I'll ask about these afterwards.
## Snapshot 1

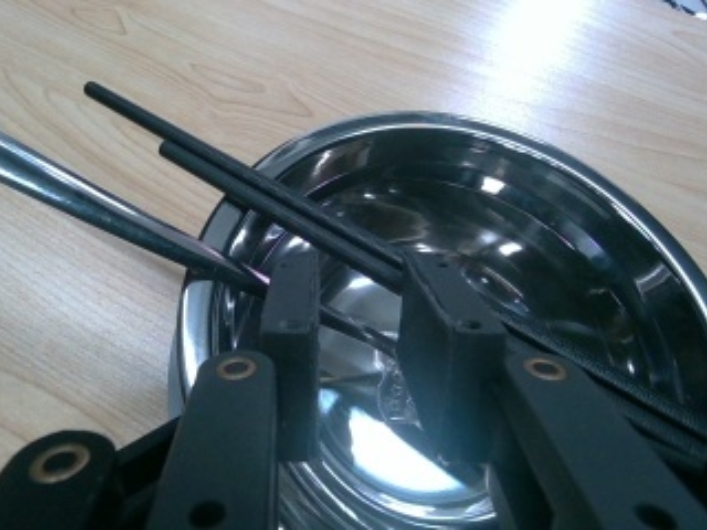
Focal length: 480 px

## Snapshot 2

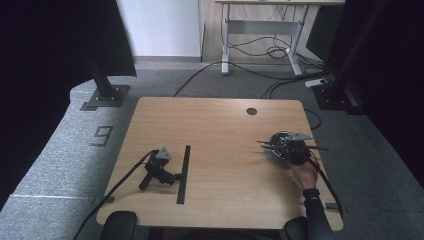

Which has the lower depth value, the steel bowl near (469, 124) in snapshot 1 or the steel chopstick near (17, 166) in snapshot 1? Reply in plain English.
The steel chopstick is closer to the camera.

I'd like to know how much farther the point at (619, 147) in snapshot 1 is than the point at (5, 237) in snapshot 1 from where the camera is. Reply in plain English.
About 8.5 cm further away.

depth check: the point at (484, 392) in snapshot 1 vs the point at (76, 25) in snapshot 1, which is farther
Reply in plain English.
That's the point at (76, 25) in snapshot 1.

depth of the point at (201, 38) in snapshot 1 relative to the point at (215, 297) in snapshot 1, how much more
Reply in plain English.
Just about 12.8 cm.

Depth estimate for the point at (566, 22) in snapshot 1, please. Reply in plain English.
Looks like 29.0 cm.

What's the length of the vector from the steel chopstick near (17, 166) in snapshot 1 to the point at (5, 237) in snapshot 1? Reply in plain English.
Looks like 9.3 cm.

